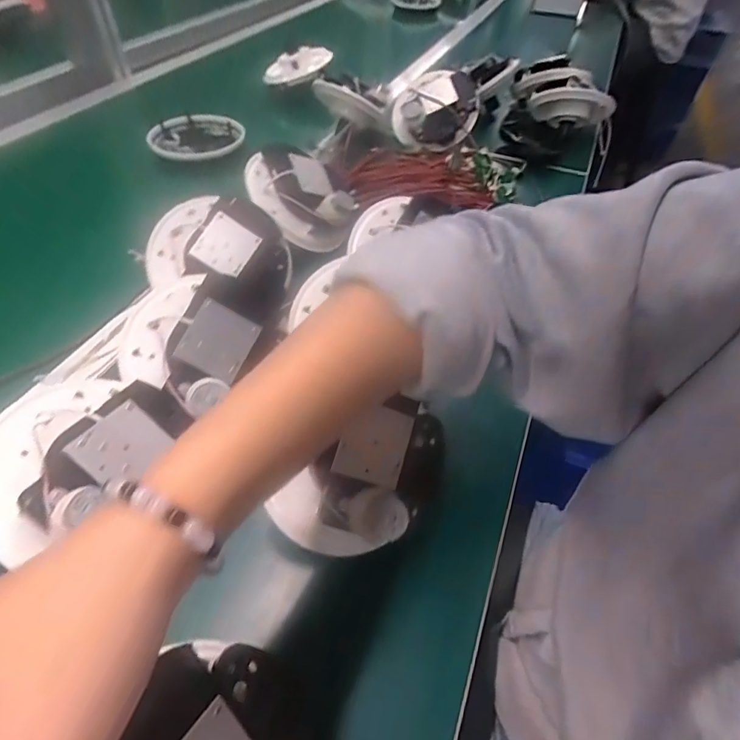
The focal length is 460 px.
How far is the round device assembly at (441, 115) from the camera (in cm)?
68.4
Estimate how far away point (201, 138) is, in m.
0.66
